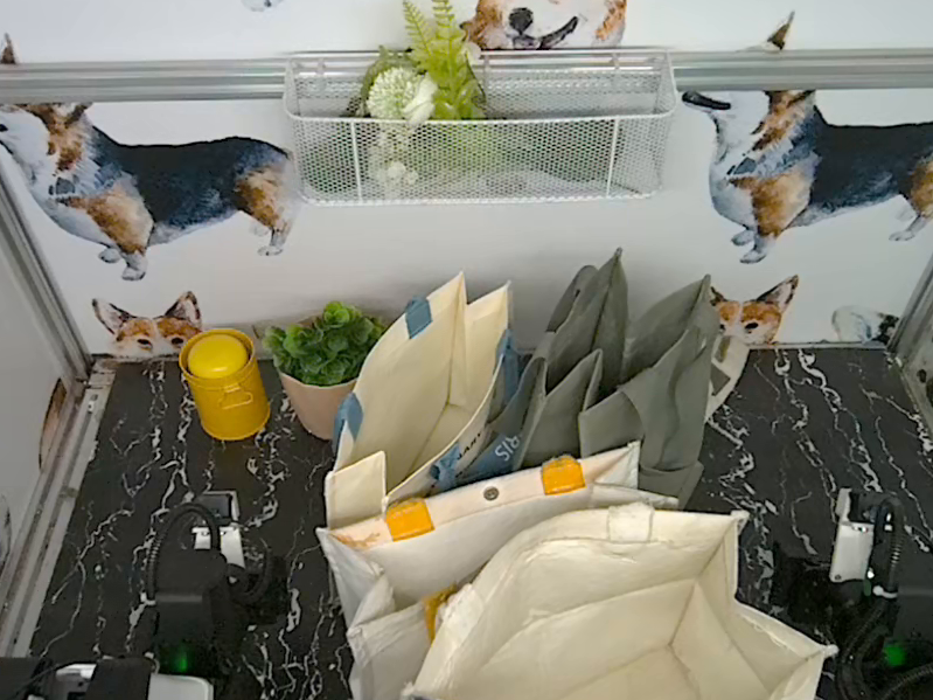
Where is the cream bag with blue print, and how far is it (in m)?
(437, 385), 1.094 m
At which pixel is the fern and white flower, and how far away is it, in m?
(443, 78), 0.836 m
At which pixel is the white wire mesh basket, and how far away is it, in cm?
(394, 127), 85.6 cm
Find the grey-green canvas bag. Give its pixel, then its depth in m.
(650, 374), 0.821 m
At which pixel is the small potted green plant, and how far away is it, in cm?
(318, 357), 104.6 cm
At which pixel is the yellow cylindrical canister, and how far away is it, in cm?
(221, 365), 107.0 cm
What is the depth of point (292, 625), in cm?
97.8
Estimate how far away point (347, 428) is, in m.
0.847
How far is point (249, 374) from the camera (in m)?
1.092
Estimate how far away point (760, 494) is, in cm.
108.3
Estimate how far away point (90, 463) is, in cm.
113.0
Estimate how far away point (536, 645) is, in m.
0.840
